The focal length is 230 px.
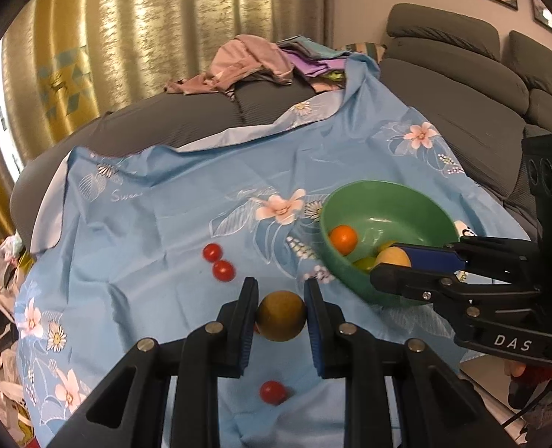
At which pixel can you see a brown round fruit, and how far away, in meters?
(280, 316), 0.098 meters

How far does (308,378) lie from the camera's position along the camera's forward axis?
0.200 m

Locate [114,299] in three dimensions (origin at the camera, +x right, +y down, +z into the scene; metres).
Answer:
(-0.235, 0.108, 0.255)

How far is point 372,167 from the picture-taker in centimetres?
53.2

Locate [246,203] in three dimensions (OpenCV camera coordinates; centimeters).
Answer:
(-5.0, -3.4, 38.3)

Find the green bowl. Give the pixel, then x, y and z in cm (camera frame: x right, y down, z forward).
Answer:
(387, 208), at (19.0, -2.7, 35.6)

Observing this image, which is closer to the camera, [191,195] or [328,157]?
[191,195]

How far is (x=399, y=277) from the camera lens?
0.113 metres

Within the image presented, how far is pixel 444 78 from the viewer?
579 mm

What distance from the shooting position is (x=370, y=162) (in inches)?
21.83

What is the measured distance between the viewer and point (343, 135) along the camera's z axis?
65.3cm

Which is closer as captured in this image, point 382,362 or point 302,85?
point 382,362

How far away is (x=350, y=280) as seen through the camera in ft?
0.805

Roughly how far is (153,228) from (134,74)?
774 mm

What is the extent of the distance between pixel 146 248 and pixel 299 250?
23.9cm

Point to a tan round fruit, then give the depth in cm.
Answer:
(393, 258), 12.8 cm

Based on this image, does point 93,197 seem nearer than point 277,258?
No

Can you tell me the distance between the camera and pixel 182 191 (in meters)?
0.482

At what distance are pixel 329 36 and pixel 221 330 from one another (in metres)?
1.621

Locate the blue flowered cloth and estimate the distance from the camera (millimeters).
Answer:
[153, 226], 378 millimeters

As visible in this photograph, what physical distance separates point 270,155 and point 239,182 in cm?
13.4
